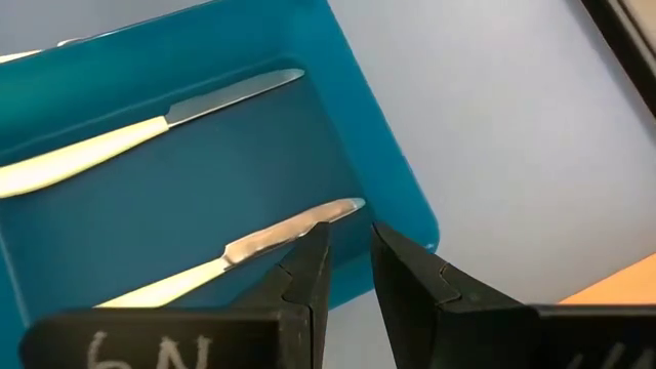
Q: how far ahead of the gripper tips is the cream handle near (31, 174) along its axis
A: About 109 millimeters.
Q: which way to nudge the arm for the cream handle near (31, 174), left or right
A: Left.
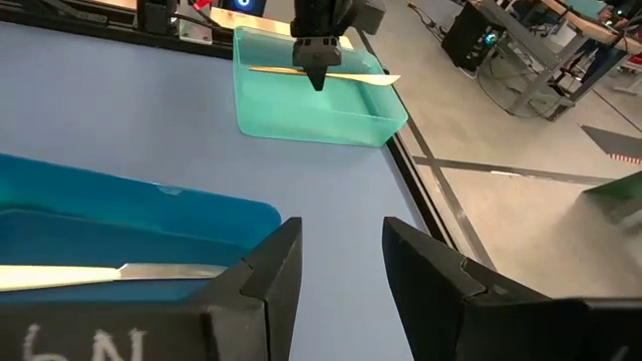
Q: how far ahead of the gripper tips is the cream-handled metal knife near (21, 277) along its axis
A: About 117 millimeters.
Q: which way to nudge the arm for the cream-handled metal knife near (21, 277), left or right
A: Left.
